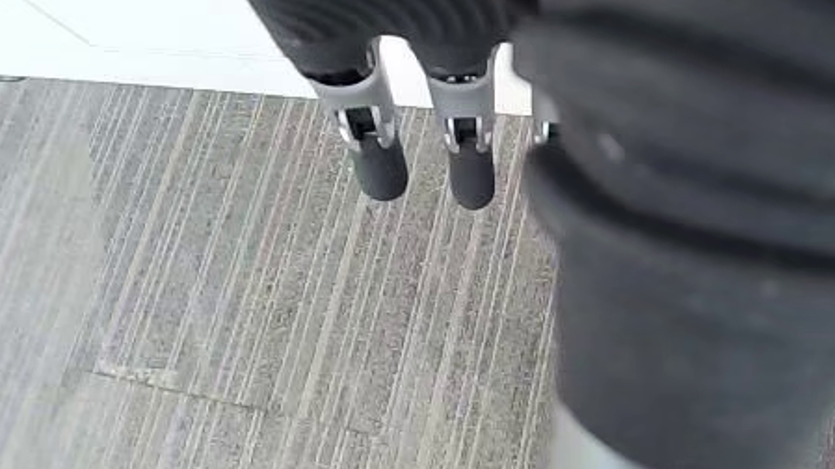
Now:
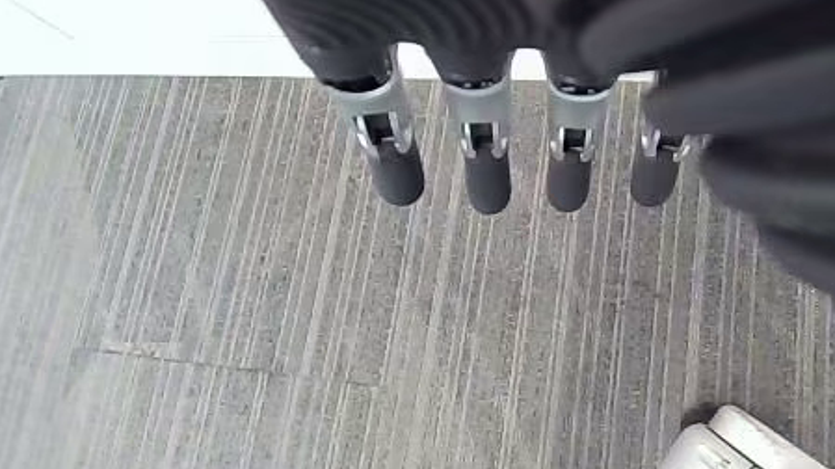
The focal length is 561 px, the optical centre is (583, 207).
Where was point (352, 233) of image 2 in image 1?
[364, 267]
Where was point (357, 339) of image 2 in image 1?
[361, 383]
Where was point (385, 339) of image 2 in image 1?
[390, 385]
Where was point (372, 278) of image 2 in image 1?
[382, 317]
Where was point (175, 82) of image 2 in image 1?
[196, 96]
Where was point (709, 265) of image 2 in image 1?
hidden
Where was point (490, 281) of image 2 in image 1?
[506, 331]
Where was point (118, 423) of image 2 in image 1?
[103, 452]
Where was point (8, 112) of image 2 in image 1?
[25, 114]
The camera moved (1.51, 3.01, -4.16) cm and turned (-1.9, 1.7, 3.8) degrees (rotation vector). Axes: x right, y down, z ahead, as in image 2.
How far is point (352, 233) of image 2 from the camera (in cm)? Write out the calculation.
In image 1: (364, 267)
Lens distortion: small
With the camera's turn undone = (364, 267) rotated by (1.9, -1.7, -3.8) degrees = (349, 264)
Disparity in y = 264 - 233 = 31 px
Pixels from centre = 264 - 207 = 57 px
Depth = (focal length × move down - pixels from centre × move ahead) / disparity = (561 × 3.01 - 57 × (-4.16)) / 31 = (1688.61 - (-237.12)) / 31 = 1925.73 / 31 = 62.1 cm
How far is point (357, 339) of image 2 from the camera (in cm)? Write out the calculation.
In image 1: (361, 383)
Lens distortion: small
With the camera's turn undone = (361, 383) rotated by (1.9, -1.7, -3.8) degrees = (356, 380)
Disparity in y = 380 - 339 = 41 px
Pixels from centre = 380 - 207 = 173 px
Depth = (focal length × move down - pixels from centre × move ahead) / disparity = (561 × 3.01 - 173 × (-4.16)) / 41 = (1688.61 - (-719.68)) / 41 = 2408.29 / 41 = 58.7 cm
